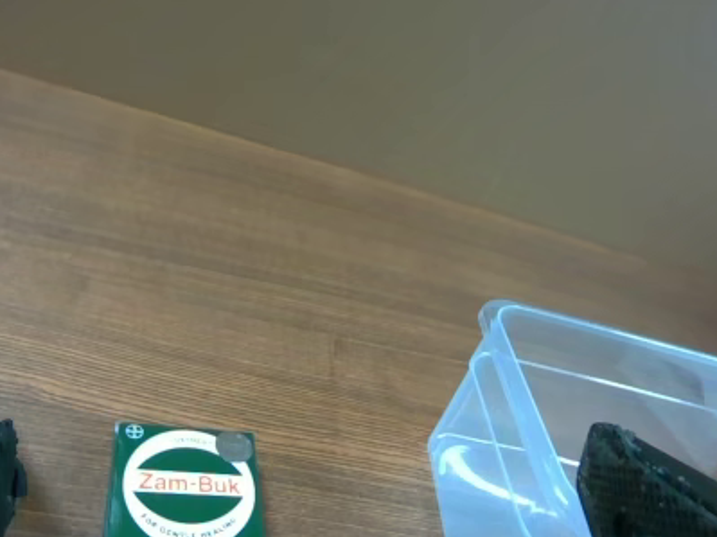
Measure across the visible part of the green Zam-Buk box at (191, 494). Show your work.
Physical size ≈ 6.3 cm
Endpoints: (108, 494), (261, 494)
Apparent size = 261 - 108 = 153 px
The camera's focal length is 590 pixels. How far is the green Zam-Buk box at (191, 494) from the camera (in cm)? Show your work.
Depth = focal length · physical size / apparent size = 590 · 6.3 / 153 = 24.3 cm
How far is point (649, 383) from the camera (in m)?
0.33
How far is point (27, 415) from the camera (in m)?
0.27
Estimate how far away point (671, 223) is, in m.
0.67
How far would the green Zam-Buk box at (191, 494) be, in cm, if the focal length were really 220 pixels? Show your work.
Depth = focal length · physical size / apparent size = 220 · 6.3 / 153 = 9.1 cm
